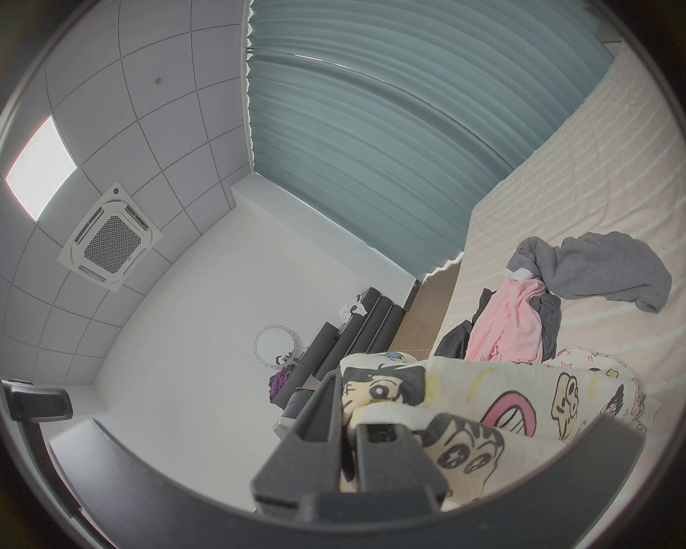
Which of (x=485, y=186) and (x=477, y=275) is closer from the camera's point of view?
(x=477, y=275)

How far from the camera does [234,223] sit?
8.010ft

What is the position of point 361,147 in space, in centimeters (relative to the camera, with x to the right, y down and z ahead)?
(16.2, -109.6, 141.0)

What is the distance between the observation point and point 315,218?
7.653ft

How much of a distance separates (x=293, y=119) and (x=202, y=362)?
9.300 feet

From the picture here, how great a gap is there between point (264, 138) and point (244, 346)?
8.176 feet

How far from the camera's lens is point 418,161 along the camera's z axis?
1.255m

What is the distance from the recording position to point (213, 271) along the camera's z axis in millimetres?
2133

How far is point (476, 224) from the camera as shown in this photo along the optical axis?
0.896 metres

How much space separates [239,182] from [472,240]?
284.3cm

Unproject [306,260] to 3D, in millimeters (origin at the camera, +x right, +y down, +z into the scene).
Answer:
(-485, -190, 2470)

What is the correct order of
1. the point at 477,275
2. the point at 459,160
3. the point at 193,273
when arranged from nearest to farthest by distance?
the point at 477,275 < the point at 459,160 < the point at 193,273

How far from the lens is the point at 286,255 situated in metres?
2.431

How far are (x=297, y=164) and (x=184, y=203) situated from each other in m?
1.451

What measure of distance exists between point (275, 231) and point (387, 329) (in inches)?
75.99

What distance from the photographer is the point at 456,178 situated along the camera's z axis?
1177mm

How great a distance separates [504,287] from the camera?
0.361 m

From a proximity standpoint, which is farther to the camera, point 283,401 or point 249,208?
point 249,208

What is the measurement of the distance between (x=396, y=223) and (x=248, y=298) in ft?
6.383

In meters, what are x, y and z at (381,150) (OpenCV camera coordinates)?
(0.321, -1.027, 1.341)

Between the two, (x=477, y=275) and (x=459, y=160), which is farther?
(x=459, y=160)

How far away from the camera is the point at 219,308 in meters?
2.000

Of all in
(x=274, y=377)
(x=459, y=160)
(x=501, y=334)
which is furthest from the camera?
(x=274, y=377)
